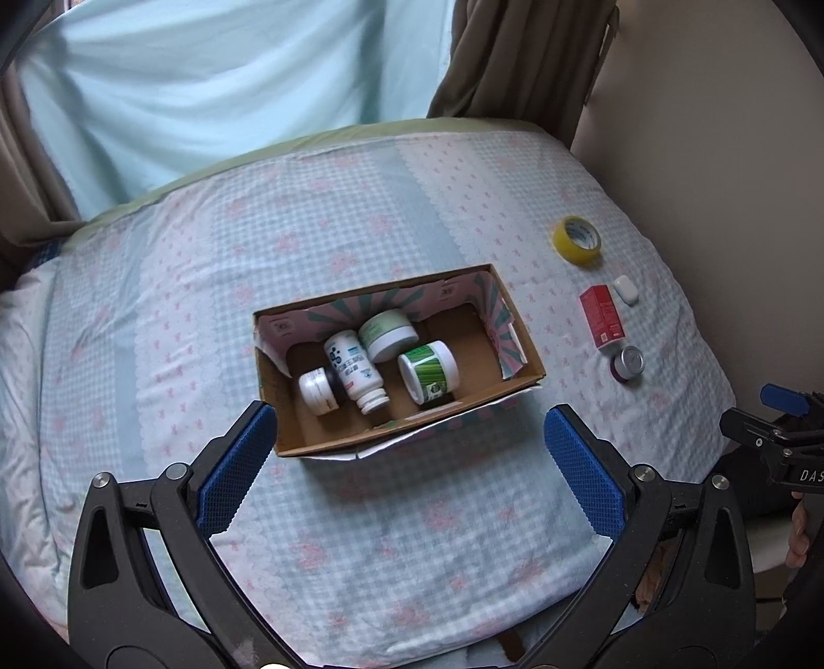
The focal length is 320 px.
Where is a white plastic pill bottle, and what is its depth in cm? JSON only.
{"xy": [359, 374], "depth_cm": 37.3}
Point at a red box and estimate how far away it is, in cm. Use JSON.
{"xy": [596, 300], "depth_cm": 46.8}
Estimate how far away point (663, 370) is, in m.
0.45
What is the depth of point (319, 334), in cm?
41.2
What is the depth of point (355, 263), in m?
0.50
